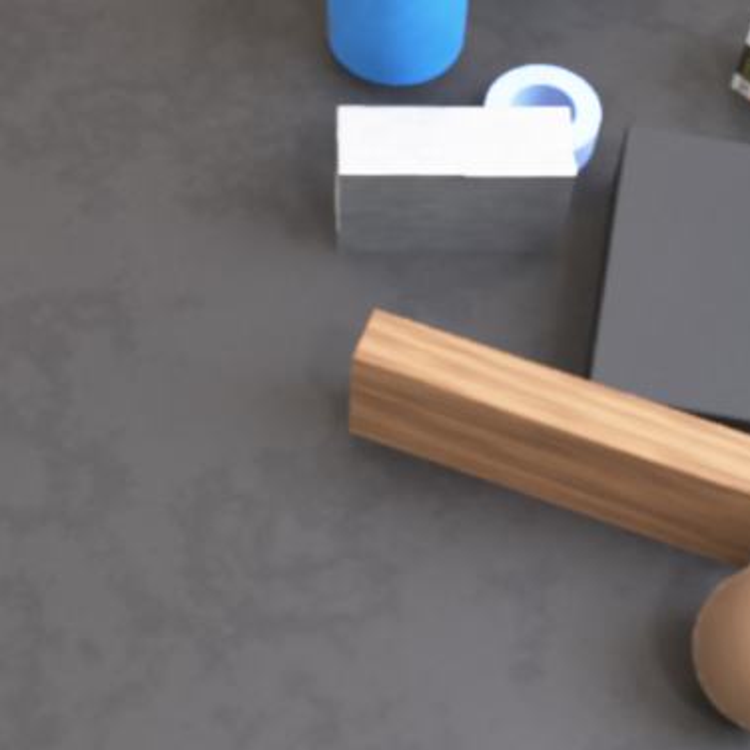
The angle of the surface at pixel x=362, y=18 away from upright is 0 deg.
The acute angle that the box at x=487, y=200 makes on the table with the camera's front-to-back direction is 85 deg.
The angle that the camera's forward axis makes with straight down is 31 deg.
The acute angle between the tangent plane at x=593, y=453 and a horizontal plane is 90 deg.
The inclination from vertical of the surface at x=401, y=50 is 0 deg.
